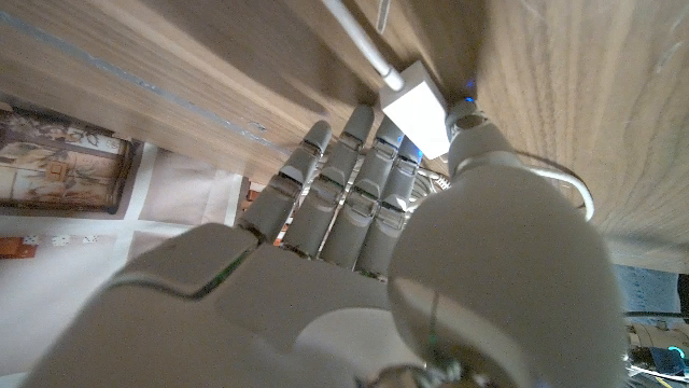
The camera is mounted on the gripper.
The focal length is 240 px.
sensor-to-ethernet-to-usb converter seen at (423, 111) distance (centimetres) ... 12
measured distance point (132, 38) to the ethernet-to-usb converter seen at (423, 111) (centimetres) ... 16
depth at point (588, 141) (centimetres) ... 14
farther of point (371, 45) and point (132, 38) ... point (132, 38)
